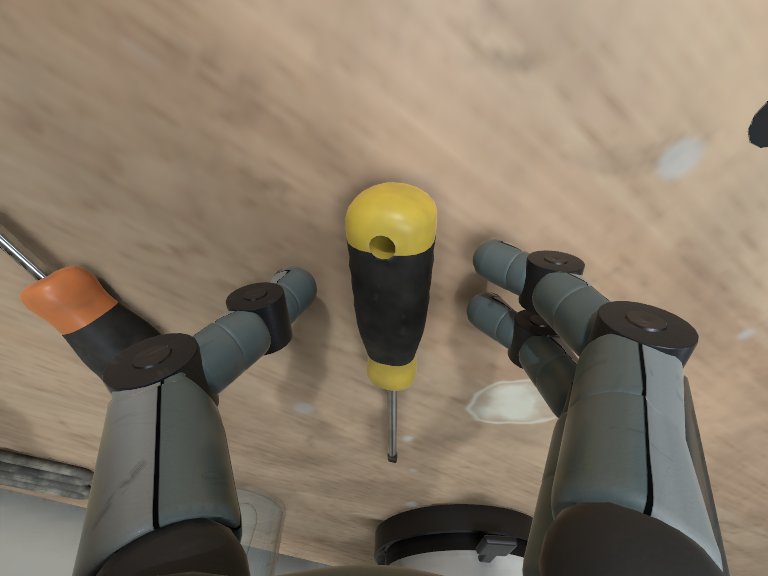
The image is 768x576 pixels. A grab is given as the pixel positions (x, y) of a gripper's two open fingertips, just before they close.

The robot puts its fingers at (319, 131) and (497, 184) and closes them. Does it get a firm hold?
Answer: No

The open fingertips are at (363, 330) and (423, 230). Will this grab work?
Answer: No

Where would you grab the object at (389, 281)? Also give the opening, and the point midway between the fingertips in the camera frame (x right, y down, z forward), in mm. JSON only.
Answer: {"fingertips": [[333, 290], [448, 292]], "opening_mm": 53, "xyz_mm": [3, 2, 146]}

